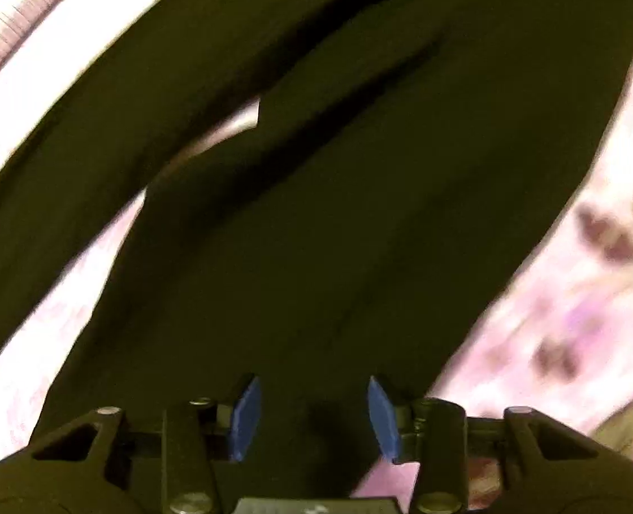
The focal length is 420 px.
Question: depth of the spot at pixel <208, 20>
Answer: 13.6 inches.

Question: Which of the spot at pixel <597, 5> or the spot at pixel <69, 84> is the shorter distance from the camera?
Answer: The spot at pixel <597, 5>.

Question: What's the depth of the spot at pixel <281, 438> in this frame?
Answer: 8.2 inches.

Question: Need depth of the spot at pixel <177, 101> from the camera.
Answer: 12.4 inches.

